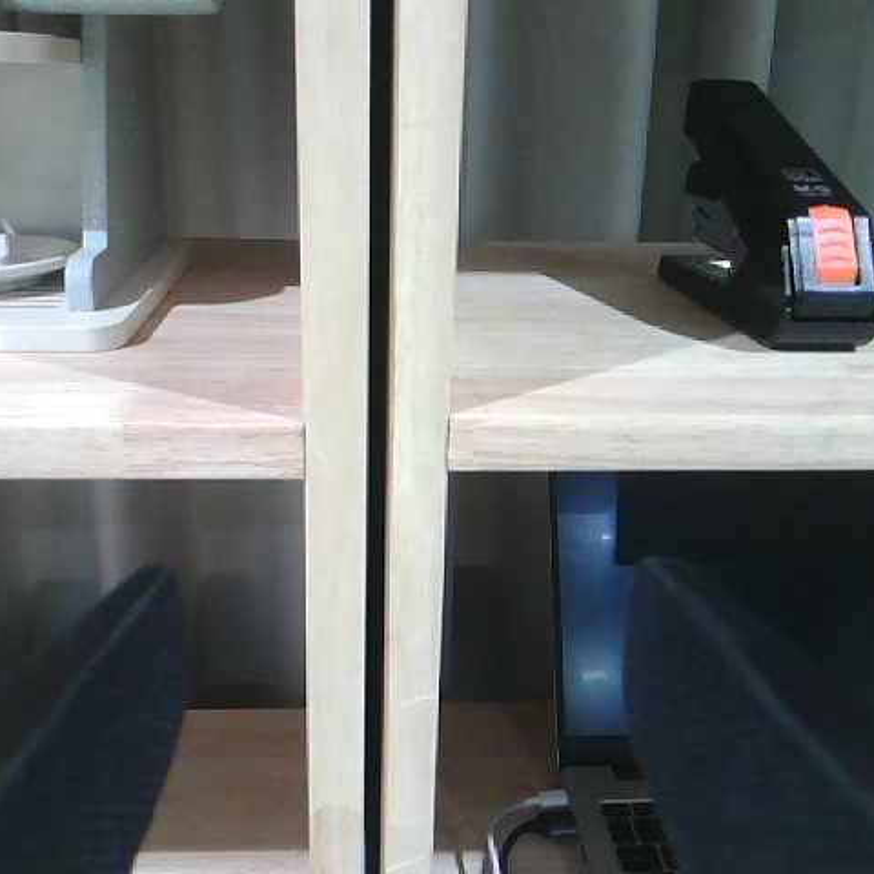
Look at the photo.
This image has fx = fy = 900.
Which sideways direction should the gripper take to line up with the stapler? right
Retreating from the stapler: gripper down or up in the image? down
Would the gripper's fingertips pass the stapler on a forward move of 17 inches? yes
